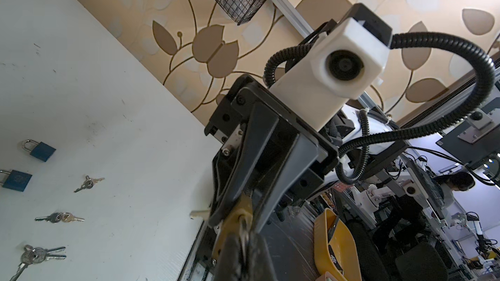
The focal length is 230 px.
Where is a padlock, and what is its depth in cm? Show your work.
Position in the image: (42, 151)
Edge pixels: (24, 142), (50, 155)
Apparent size = √((50 - 24)² + (155 - 142)²) = 29 px
Real size ≈ 4.5 cm
Depth = focal length × real size / apparent size = 230 × 4.5 / 29 = 35.7 cm
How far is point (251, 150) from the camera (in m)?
0.149
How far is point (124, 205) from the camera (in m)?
0.429
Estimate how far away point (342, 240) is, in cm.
85.7
